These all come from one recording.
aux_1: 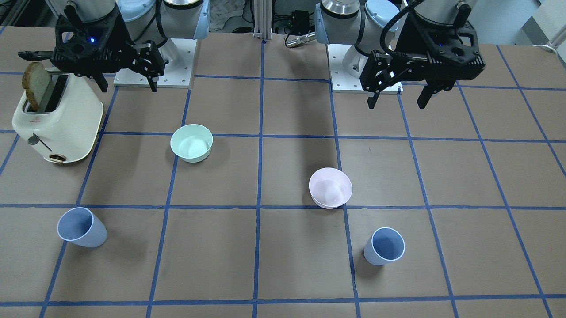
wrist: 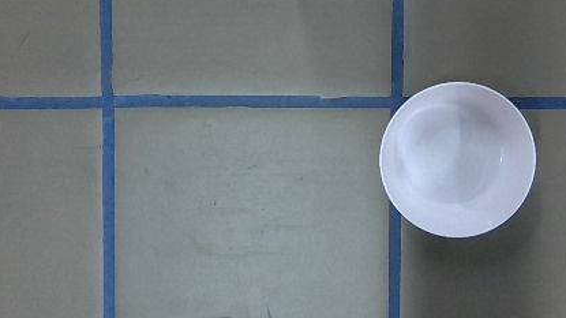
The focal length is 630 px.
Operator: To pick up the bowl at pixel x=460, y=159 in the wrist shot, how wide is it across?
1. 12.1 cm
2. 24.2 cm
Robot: 1
